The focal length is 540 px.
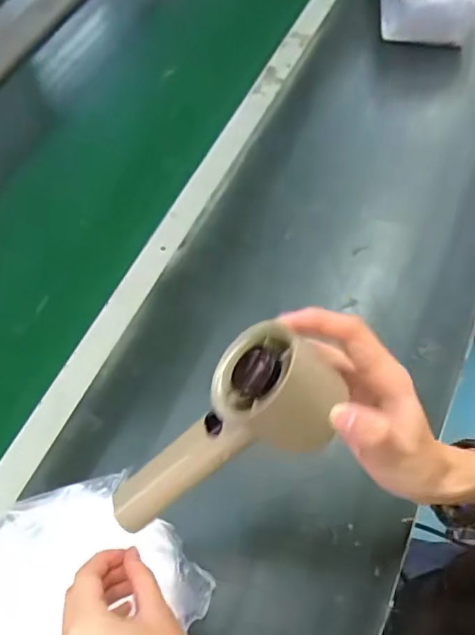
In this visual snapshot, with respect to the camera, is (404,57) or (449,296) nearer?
(449,296)

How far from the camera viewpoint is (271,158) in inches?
25.98

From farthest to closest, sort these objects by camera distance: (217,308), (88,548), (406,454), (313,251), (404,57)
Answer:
1. (404,57)
2. (313,251)
3. (217,308)
4. (88,548)
5. (406,454)

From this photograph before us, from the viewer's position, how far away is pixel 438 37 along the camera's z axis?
0.794 m

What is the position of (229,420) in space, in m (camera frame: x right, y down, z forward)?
(-0.004, 0.055, 0.280)

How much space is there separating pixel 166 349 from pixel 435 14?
577 millimetres

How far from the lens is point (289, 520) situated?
19.94 inches

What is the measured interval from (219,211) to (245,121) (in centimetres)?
18.1

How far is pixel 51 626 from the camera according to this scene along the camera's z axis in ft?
1.188

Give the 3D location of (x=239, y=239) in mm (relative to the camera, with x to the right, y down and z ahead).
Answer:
(2, -75, 583)

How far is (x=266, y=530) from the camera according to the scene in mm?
506

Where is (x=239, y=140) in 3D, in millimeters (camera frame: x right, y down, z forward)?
(2, -210, 731)

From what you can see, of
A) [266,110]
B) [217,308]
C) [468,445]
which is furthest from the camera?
[266,110]

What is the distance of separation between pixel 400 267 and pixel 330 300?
0.285 feet

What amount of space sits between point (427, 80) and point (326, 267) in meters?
0.352

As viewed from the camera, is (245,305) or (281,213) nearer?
(245,305)

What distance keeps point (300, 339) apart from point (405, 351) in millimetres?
267

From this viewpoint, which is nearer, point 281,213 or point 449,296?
point 449,296

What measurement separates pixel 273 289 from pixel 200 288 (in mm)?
75

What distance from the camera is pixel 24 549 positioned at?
39.3cm

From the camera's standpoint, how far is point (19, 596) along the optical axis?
372 millimetres

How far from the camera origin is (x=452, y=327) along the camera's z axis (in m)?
0.536

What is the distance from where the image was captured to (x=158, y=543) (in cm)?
39.8
